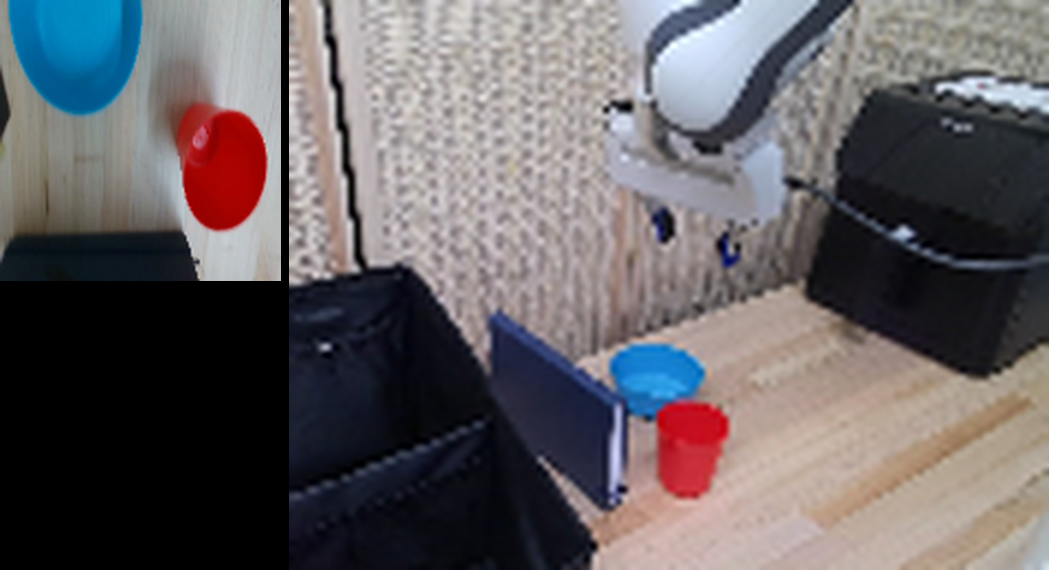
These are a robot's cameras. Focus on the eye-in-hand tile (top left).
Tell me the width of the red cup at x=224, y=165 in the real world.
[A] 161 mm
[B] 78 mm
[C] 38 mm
B
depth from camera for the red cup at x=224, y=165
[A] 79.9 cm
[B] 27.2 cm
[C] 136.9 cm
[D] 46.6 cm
B
